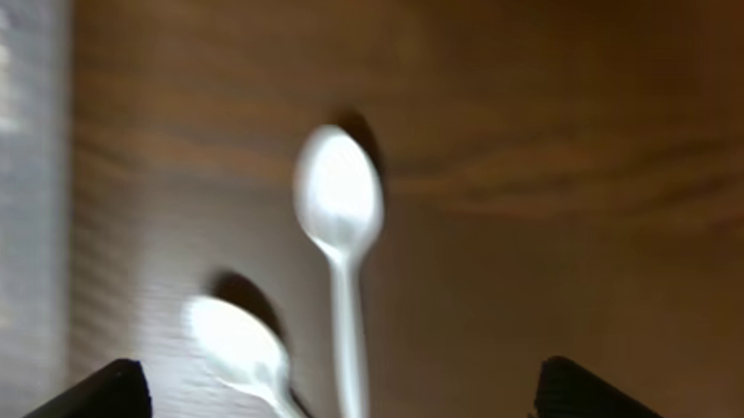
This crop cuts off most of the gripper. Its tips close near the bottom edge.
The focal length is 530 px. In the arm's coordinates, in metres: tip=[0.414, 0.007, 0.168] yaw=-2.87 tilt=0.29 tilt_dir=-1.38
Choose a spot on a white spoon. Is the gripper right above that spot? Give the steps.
White spoon: pixel (340, 209)
Spot straight below the gripper: (326, 228)
Offset right in the image ~ 0.006 m
Offset up in the image ~ 0.011 m
Image right, in the arm's axes = (cos(yaw), sin(yaw)) = (cos(-2.87), sin(-2.87)) = (-0.963, -0.268)
Image up, in the arm's axes = (-sin(yaw), cos(yaw)) = (0.268, -0.963)
Move = offset right * image right + offset up * image up = 0.006 * (-0.963, -0.268) + 0.011 * (0.268, -0.963) = (-0.003, -0.012) m
New position = tip + move = (0.414, 0.007) + (-0.003, -0.012) = (0.411, -0.005) m
Distance to move = sqrt((-0.003)**2 + (-0.012)**2) = 0.012 m
Lined up (within 0.02 m)? 0.012 < 0.02, so yes
